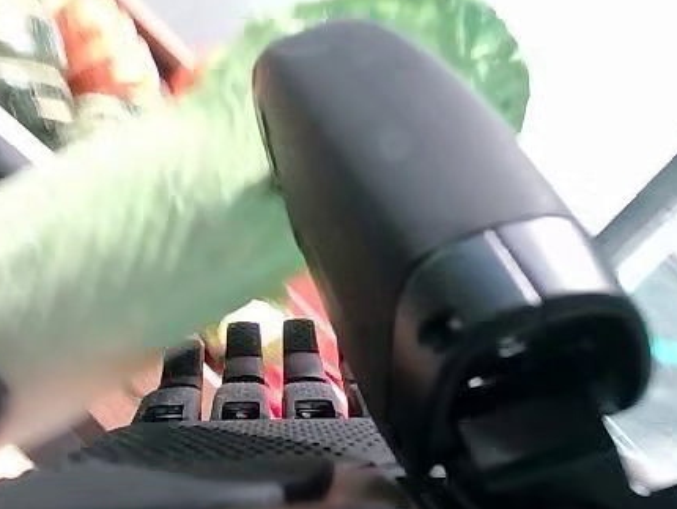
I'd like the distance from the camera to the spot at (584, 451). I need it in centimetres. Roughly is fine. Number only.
6

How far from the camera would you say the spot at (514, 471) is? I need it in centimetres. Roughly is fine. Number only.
6

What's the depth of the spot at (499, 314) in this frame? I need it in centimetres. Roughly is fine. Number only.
5

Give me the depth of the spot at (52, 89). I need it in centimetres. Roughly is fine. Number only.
41

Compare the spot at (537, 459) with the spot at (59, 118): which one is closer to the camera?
spot at (537, 459)

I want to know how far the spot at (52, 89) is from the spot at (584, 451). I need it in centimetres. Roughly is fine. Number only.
48

